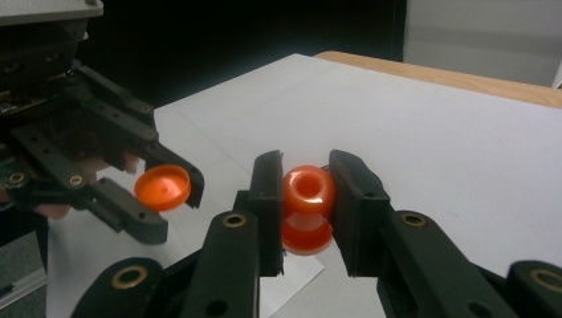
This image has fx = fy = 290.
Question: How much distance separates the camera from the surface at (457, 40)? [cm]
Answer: Maybe 145.5cm.

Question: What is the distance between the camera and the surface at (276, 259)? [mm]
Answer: 76mm from the camera.

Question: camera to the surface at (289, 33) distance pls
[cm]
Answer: Estimated at 85.4cm.

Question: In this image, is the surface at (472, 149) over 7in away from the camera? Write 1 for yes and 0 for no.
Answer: 1

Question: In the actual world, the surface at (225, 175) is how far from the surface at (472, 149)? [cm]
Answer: Looks like 25.5cm.

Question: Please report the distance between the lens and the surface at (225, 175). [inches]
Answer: Maybe 12.6in.

